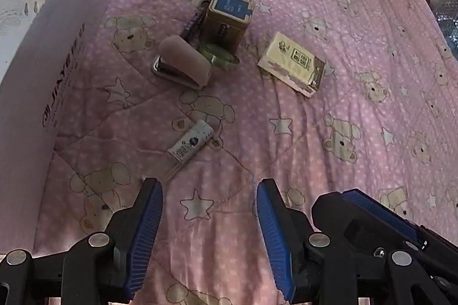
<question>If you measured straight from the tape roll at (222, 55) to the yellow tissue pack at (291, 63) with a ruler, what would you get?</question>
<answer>0.081 metres</answer>
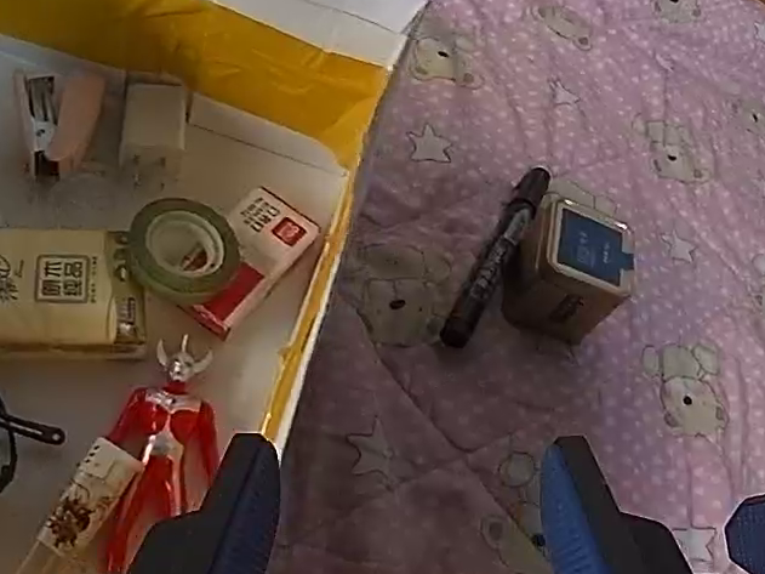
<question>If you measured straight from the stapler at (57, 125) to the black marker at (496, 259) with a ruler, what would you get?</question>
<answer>0.224 metres</answer>
